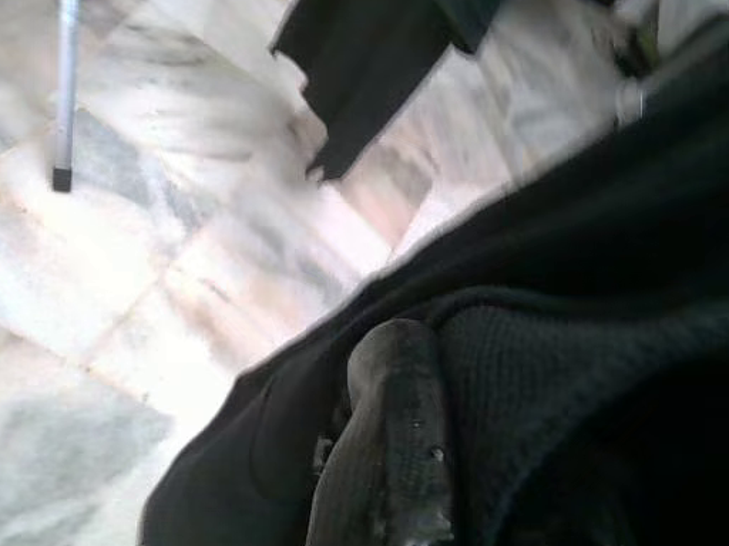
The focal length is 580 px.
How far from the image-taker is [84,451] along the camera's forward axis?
688 millimetres

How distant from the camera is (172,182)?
3.071 ft

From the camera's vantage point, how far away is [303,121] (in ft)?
3.82

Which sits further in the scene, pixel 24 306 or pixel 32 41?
pixel 32 41

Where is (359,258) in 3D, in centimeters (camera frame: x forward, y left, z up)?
(104.1, 0.8, 2.6)

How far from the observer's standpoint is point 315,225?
103.1 centimetres

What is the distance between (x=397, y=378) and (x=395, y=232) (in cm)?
105.8

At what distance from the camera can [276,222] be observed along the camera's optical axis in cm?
99.2

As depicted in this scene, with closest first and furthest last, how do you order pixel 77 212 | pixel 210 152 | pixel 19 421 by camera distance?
pixel 19 421 → pixel 77 212 → pixel 210 152

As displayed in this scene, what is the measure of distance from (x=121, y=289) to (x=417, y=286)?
2.585 feet

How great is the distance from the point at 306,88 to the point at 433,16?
28.5 centimetres

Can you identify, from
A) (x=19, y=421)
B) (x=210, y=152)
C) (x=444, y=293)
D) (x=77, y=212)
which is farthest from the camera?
(x=210, y=152)

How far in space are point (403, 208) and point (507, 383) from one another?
111.4 centimetres

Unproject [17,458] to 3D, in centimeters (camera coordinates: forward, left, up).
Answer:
(65.4, 38.7, -20.8)

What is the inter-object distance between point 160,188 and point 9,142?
0.20 metres

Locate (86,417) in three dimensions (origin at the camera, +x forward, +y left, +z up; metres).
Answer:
(0.707, 0.336, -0.175)

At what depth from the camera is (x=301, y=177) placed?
1.07m

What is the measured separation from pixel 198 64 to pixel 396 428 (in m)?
1.17

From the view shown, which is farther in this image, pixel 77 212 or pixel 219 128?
pixel 219 128

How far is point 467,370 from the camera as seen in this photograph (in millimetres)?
69

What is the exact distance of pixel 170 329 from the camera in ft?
2.67

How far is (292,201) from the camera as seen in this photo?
1.03 m
